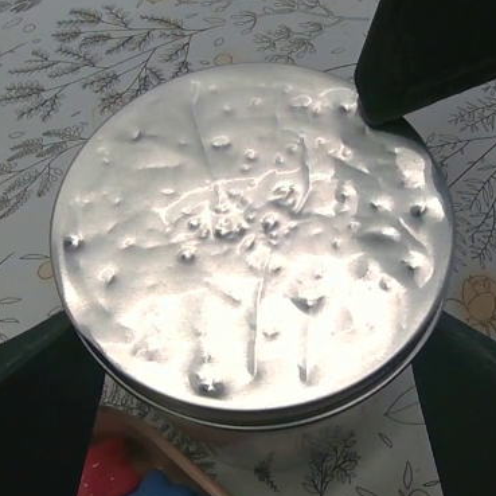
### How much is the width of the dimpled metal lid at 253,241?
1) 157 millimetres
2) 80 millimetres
2

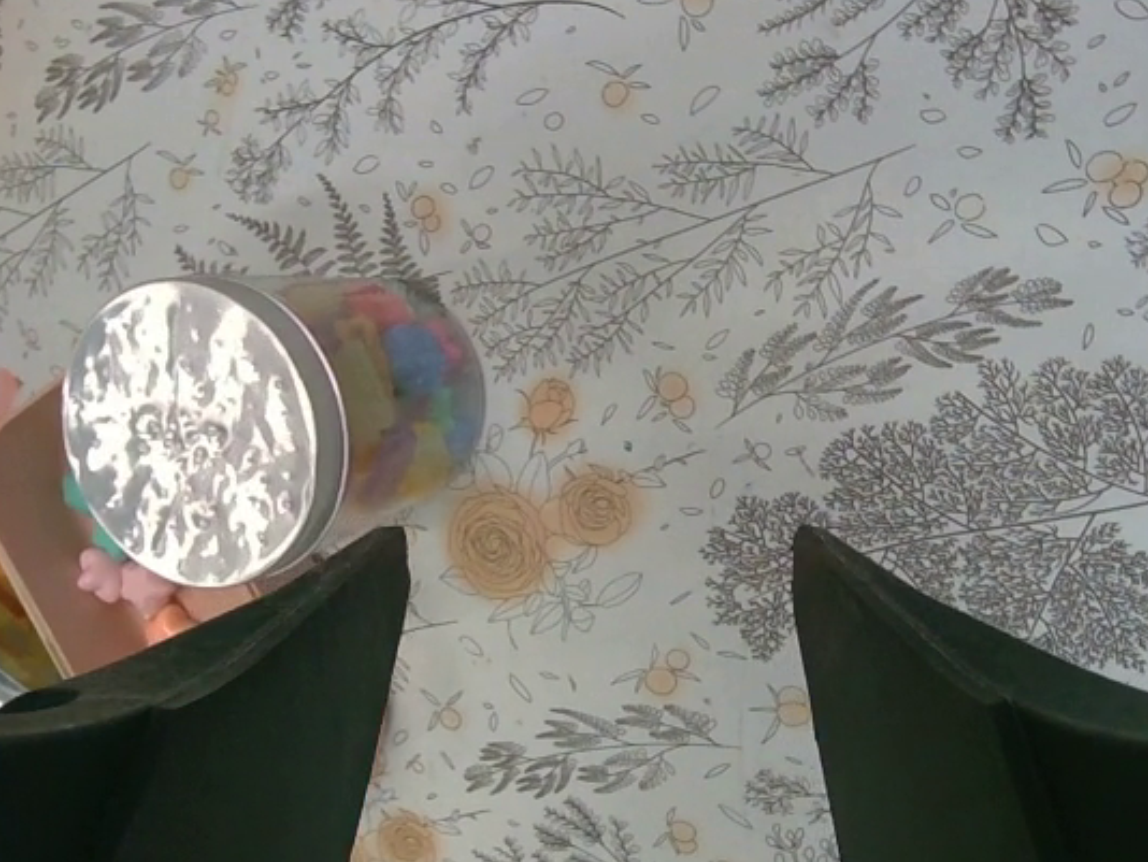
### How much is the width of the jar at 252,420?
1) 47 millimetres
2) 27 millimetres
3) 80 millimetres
3

